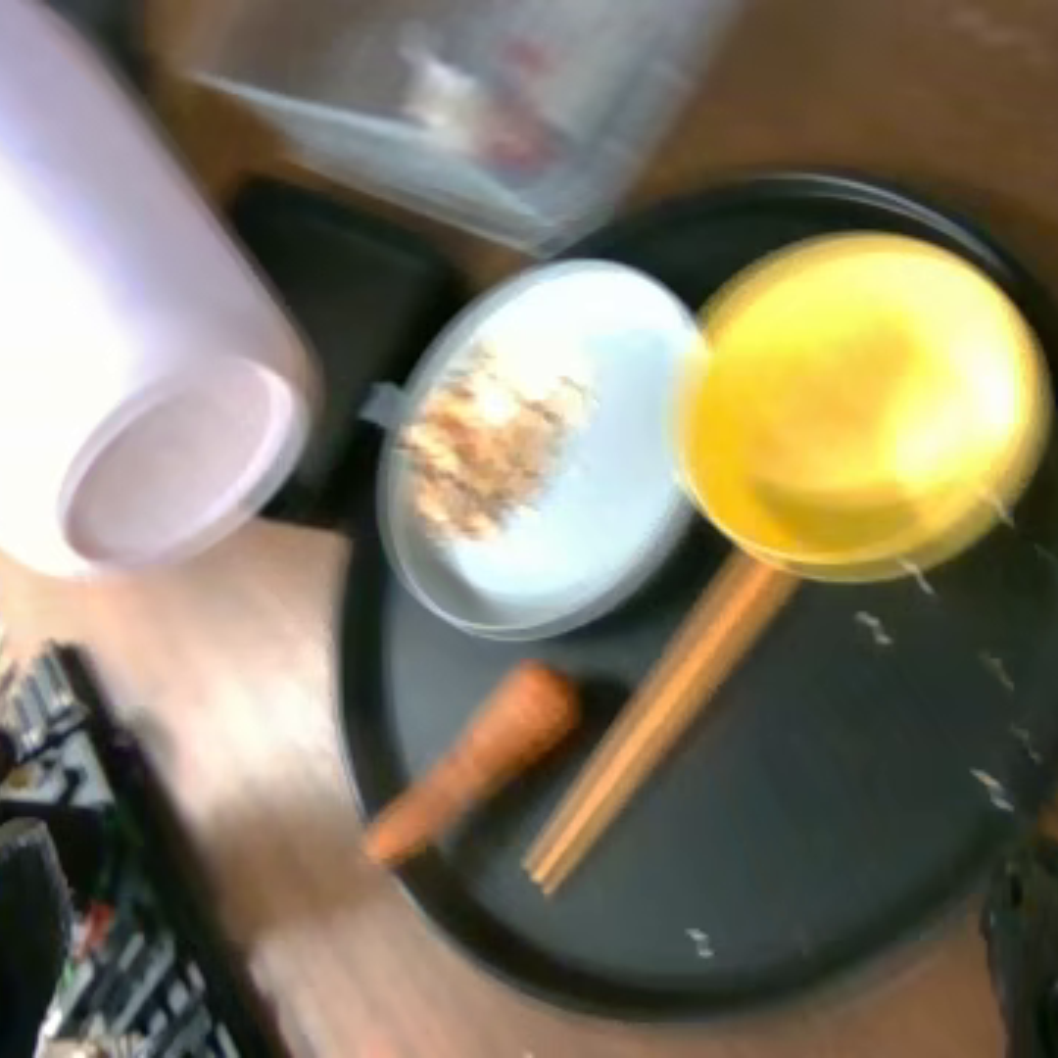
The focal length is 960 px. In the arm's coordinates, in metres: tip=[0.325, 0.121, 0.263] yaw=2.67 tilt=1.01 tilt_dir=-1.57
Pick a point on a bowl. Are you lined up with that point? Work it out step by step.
Bowl: at (862, 398)
Where the gripper would land if lowered vertically: (1018, 935)
Gap right in the image ~ -0.017 m
Gap up in the image ~ 0.194 m
Image right, in the arm's axes = (cos(yaw), sin(yaw)) = (cos(2.67), sin(2.67)) = (-0.891, 0.454)
Image up, in the arm's axes = (-sin(yaw), cos(yaw)) = (-0.454, -0.891)
Move = gap right * image right + gap up * image up = -0.017 * (-0.891, 0.454) + 0.194 * (-0.454, -0.891) = (-0.073, -0.181) m
Target = tip + move = (0.325, 0.121) + (-0.073, -0.181) = (0.252, -0.060) m
Length of the move = sqrt((-0.073)**2 + (-0.181)**2) = 0.195 m
Lined up (within 0.02 m)? 0.195 >= 0.02, so no
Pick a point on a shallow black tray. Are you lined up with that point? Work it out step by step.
Shallow black tray: at (818, 827)
Where the gripper would land if lowered vertically: (1018, 935)
Gap right in the image ~ -0.058 m
Gap up in the image ~ 0.037 m
Image right, in the arm's axes = (cos(yaw), sin(yaw)) = (cos(2.67), sin(2.67)) = (-0.891, 0.454)
Image up, in the arm's axes = (-sin(yaw), cos(yaw)) = (-0.454, -0.891)
Move = gap right * image right + gap up * image up = -0.058 * (-0.891, 0.454) + 0.037 * (-0.454, -0.891) = (0.035, -0.059) m
Target = tip + move = (0.325, 0.121) + (0.035, -0.059) = (0.360, 0.062) m
Length of the move = sqrt(0.035**2 + (-0.059)**2) = 0.069 m
Lined up (within 0.02 m)? 0.069 >= 0.02, so no
